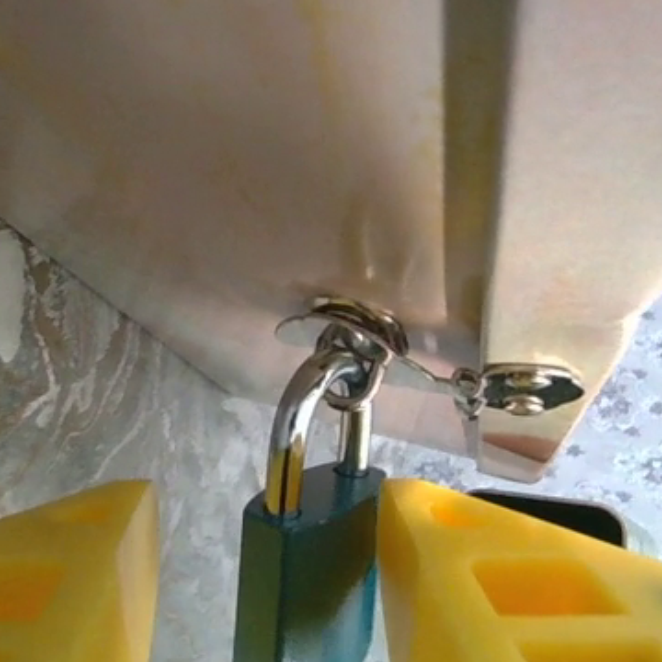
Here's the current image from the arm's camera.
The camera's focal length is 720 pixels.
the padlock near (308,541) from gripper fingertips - 12 mm.
